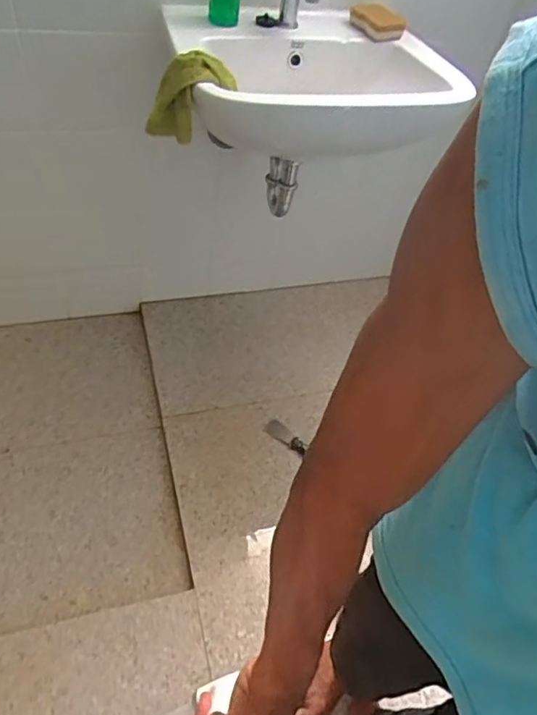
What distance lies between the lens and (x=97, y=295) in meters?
1.536

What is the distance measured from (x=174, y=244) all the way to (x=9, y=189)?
417 mm

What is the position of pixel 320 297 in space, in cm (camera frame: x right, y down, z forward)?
(16.4, -19.0, 169.8)

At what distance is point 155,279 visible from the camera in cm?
152.3

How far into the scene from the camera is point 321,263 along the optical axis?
1636 mm

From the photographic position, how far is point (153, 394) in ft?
4.692

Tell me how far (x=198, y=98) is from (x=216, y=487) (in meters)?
0.820

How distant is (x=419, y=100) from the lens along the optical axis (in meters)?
0.844

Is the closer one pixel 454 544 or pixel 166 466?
pixel 454 544

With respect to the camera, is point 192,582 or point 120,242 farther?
point 120,242

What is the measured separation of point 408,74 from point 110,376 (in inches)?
39.55

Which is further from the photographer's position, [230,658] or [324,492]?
[230,658]

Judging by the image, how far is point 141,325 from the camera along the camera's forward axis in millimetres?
1575

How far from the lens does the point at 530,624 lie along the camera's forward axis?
0.383m

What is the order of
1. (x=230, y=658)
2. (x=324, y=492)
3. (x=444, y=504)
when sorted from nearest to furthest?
(x=324, y=492)
(x=444, y=504)
(x=230, y=658)

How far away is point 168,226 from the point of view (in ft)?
4.398

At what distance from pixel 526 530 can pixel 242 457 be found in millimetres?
977

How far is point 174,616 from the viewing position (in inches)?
42.17

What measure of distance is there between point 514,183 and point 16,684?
3.664 feet

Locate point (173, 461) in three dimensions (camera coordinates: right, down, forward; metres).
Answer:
(-0.222, 0.239, 1.270)

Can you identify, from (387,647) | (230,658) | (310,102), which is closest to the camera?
(387,647)

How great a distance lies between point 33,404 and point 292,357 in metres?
0.678

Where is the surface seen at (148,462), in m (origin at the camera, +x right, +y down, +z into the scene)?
(-0.287, 0.248, 1.306)
